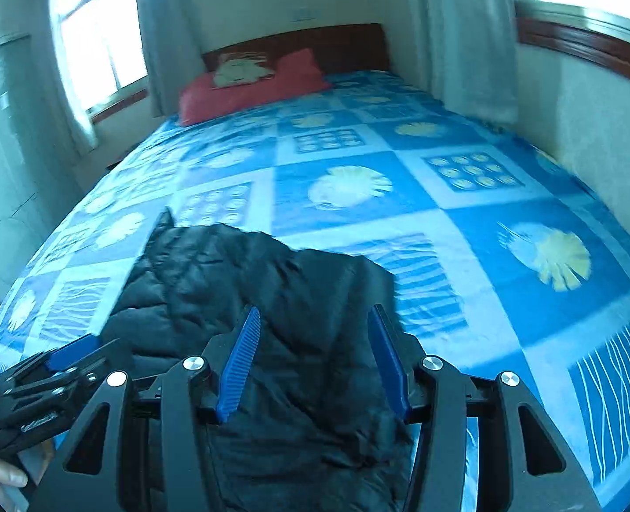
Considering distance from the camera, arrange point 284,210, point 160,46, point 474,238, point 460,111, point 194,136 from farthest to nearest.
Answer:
point 160,46 > point 194,136 > point 460,111 > point 284,210 > point 474,238

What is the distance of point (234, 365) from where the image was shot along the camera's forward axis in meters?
0.080

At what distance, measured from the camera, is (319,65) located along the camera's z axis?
136.5 centimetres

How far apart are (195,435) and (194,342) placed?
0.474 ft

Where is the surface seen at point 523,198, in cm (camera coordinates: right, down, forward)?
(34.3, -9.1, 34.1)

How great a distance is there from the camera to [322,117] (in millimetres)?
793

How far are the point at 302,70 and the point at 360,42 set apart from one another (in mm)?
501

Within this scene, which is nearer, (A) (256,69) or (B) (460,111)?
(B) (460,111)

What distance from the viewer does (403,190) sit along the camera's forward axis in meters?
0.410

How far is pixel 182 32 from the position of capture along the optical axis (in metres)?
1.100

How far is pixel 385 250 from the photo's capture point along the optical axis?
321mm

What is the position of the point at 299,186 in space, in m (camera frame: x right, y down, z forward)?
(-0.027, -0.123, 0.470)

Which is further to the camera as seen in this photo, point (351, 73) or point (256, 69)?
point (351, 73)

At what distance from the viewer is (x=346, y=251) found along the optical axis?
1.092 feet

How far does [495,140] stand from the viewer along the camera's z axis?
1.610ft

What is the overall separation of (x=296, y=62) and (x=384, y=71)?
1.740ft

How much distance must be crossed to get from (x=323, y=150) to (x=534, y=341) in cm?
53.3

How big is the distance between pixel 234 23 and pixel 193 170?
1.375 meters

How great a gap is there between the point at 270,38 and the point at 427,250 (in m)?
1.686

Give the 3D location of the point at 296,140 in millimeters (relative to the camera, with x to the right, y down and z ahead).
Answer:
(-46, -293, 648)

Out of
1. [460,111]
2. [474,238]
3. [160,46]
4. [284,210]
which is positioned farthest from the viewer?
[160,46]

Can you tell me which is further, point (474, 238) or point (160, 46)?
point (160, 46)

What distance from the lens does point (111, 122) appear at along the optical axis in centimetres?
150.5
